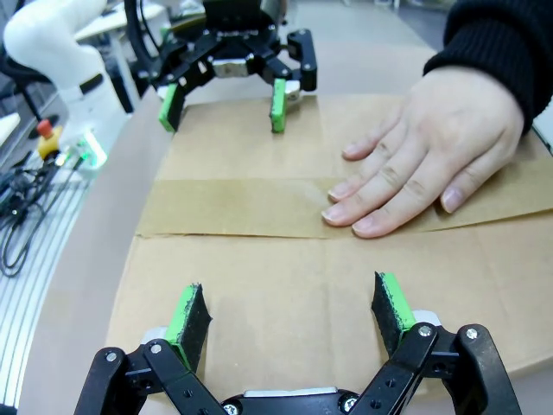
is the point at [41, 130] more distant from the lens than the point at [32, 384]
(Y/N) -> Y
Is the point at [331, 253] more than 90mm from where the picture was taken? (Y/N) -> Y
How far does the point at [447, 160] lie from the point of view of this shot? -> The camera is separated from the point at [447, 160] by 185mm.
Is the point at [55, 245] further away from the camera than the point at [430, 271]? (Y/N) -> Y
